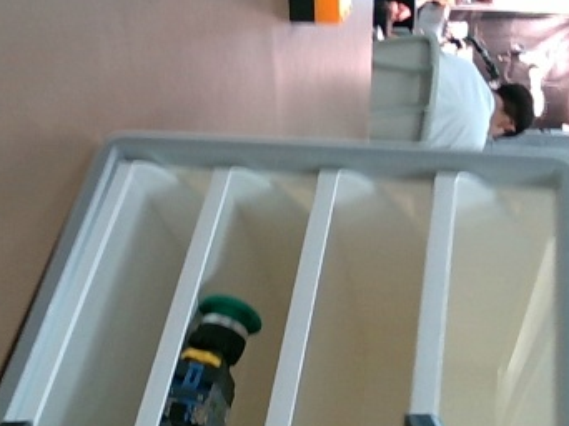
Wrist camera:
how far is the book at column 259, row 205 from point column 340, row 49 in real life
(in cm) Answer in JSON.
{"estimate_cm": null}
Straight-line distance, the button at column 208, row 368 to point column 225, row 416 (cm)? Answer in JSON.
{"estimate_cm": 3.4}
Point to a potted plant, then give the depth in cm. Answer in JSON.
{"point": null, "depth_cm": null}
